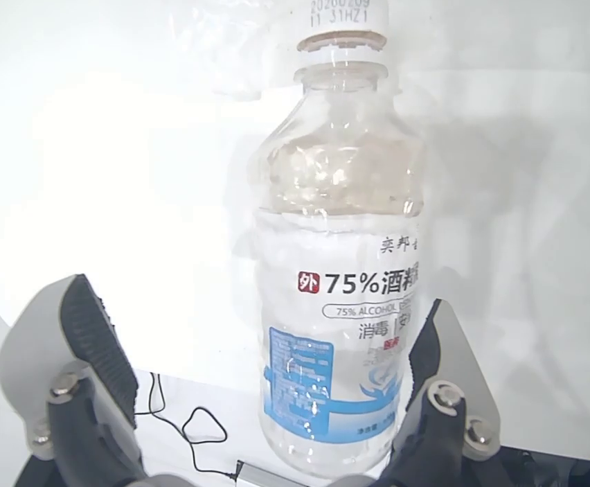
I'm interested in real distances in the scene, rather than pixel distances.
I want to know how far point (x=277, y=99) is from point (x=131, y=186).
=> Around 96mm.
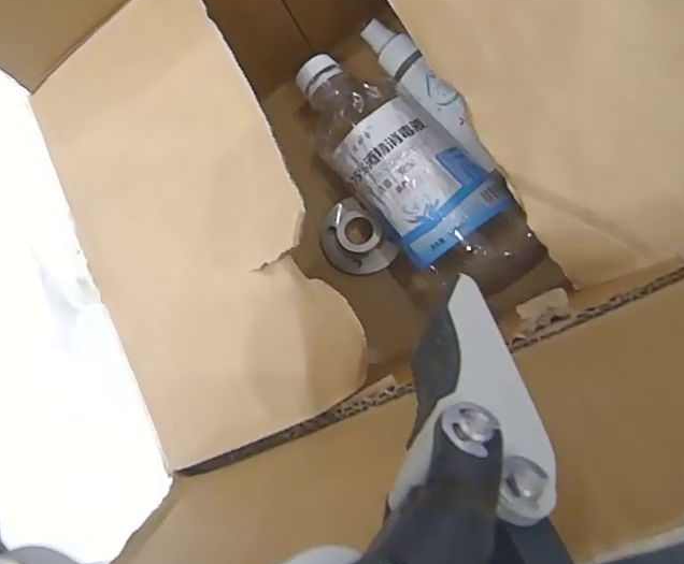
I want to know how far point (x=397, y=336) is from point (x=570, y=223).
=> Around 156mm.
